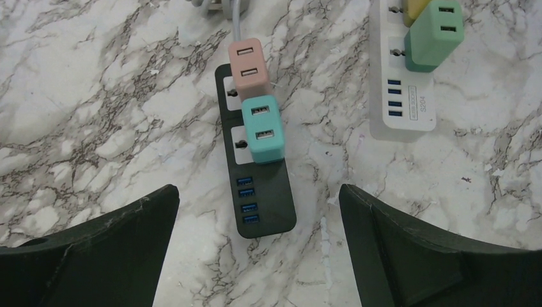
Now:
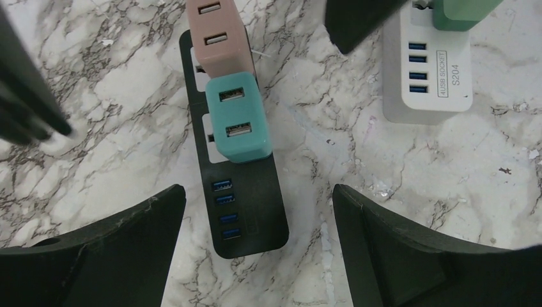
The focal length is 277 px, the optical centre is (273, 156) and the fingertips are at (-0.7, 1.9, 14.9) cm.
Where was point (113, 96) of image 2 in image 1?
[156, 113]
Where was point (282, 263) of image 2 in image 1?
[288, 249]
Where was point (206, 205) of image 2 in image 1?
[232, 197]
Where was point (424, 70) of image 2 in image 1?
[399, 99]
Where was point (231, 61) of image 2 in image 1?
[259, 87]
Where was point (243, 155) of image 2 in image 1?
[266, 154]
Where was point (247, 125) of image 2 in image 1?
[270, 131]
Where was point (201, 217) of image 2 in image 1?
[224, 209]
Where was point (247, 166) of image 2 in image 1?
[265, 167]
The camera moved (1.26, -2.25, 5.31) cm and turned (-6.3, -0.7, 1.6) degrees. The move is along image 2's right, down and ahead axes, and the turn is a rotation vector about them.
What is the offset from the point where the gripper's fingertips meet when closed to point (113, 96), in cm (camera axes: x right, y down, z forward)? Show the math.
Match in image 1: (156, 113)
Lens distortion: small
With the camera's turn undone = (156, 113) rotated by (6.3, 0.7, -1.6) degrees = (156, 85)
Shift in x = 156 − 113 = 43 px
Pixels from centre = 156 − 273 = -117 px
Depth = (focal length × move right − pixels from centre × move ahead) ÷ shift = (277 × 1.26 − (-117) × 5.31) ÷ 43 = (349.02 − (-621.27)) ÷ 43 = 970.29 ÷ 43 = 22.6 cm
Right of the camera = (x − centre x) × depth ÷ focal length = (113 − 273) × 22.6 ÷ 277 = -13.1 cm
Down from the camera = (y − centre y) × depth ÷ focal length = (96 − 156) × 22.6 ÷ 277 = -4.9 cm
Offset = (right, down, depth) − fingertips = (-13.1, -4.9, 22.6) − (-0.7, 1.9, 14.9) = (-12.4, -6.8, 7.7) cm
Between the fingers? no
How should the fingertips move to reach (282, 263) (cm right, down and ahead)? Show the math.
Match in image 1: (288, 249)
Lens distortion: small
With the camera's turn undone = (288, 249) rotated by (6.3, 0.7, -1.6) degrees = (293, 216)
Shift in y = 216 − 263 = -47 px
Pixels from centre = 216 − 156 = 60 px
Depth = (focal length × move down − pixels from centre × move ahead) ÷ shift = (277 × (-2.25) − 60 × 5.31) ÷ (-47) = (-623.25 − 318.6) ÷ (-47) = -941.85 ÷ (-47) = 20.0 cm
Right of the camera = (x − centre x) × depth ÷ focal length = (282 − 273) × 20.0 ÷ 277 = 0.6 cm
Down from the camera = (y − centre y) × depth ÷ focal length = (263 − 156) × 20.0 ÷ 277 = 7.7 cm
Offset = (right, down, depth) − fingertips = (0.6, 7.7, 20.0) − (-0.7, 1.9, 14.9) = (1.3, 5.8, 5.1) cm
Between the fingers? no
